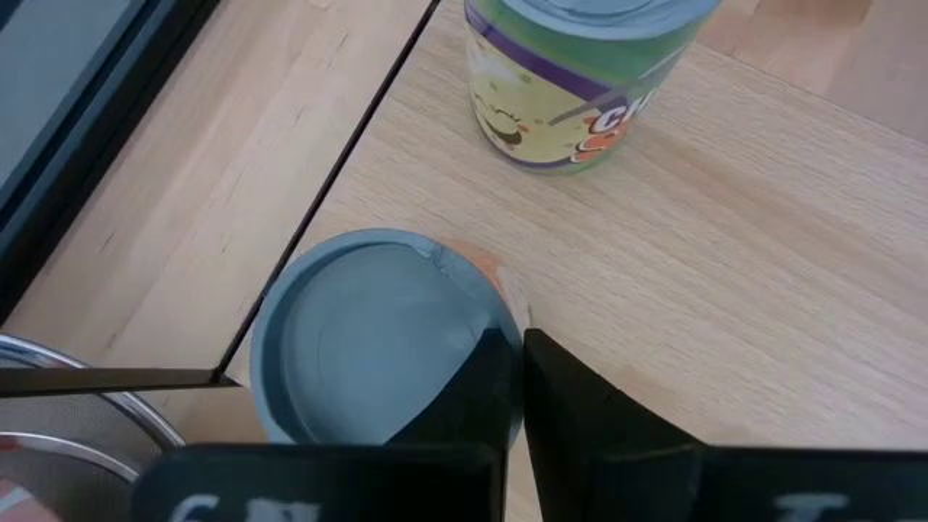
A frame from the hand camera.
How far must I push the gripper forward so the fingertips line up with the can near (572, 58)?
12 millimeters
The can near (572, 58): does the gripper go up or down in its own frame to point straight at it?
up
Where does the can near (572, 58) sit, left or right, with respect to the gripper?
right
